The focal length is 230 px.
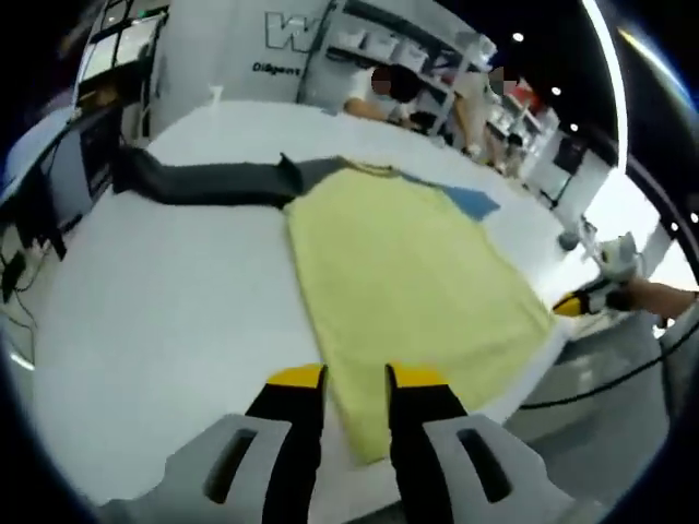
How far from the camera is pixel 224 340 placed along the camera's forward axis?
141 mm

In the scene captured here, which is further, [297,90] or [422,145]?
[297,90]

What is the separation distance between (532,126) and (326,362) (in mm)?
4821

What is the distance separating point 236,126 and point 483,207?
683 mm

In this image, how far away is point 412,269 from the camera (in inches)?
10.15

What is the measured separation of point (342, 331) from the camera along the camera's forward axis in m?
0.178

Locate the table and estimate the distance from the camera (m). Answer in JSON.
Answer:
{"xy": [163, 317], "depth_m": 0.131}

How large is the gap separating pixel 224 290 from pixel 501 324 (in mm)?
302

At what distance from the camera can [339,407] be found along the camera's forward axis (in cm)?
13.4

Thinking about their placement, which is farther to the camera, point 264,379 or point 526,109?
point 526,109

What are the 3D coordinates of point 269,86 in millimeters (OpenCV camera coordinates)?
(-930, -1918, 1879)

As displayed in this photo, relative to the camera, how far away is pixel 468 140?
1.334 metres

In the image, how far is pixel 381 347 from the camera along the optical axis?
0.177m

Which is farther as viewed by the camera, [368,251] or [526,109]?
[526,109]

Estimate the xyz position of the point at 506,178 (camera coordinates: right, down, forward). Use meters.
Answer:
(1.173, -0.648, 1.435)

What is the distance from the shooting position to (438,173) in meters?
0.627

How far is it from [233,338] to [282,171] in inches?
10.21

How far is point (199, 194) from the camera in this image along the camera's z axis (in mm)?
231

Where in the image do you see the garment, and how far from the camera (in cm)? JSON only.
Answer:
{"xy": [410, 273], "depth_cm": 25.1}
